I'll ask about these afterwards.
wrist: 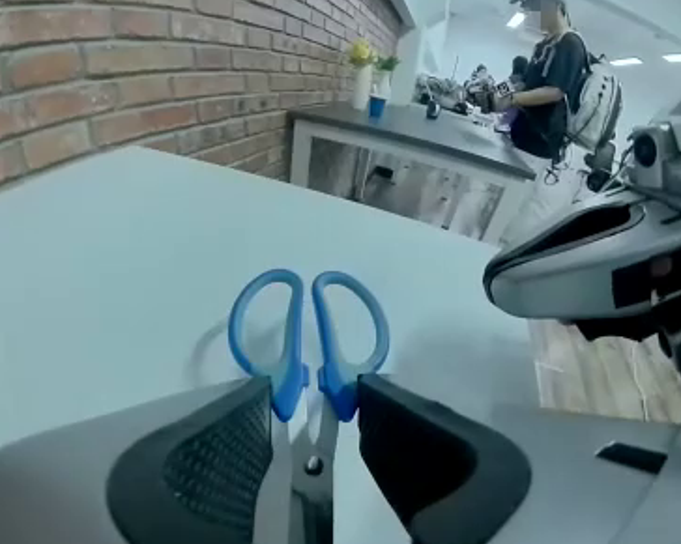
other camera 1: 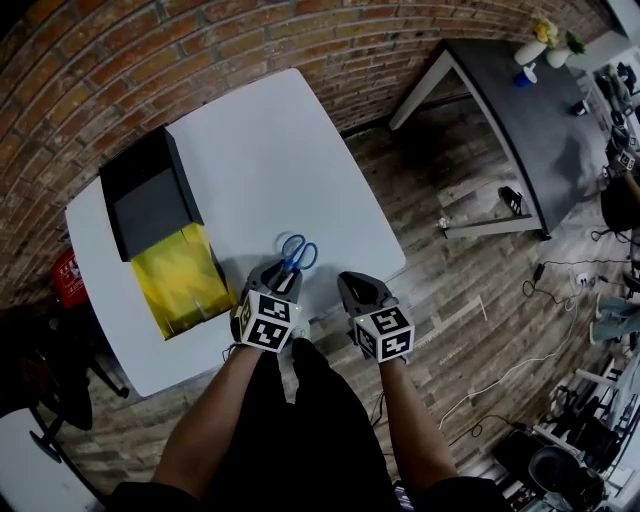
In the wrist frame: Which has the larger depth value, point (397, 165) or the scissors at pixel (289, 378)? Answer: point (397, 165)
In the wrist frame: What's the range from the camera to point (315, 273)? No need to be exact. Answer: around 21cm
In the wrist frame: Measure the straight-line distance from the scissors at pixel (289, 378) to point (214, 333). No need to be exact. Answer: around 7cm
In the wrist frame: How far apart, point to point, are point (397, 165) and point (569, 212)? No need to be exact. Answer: around 284cm
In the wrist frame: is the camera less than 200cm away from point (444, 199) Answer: no
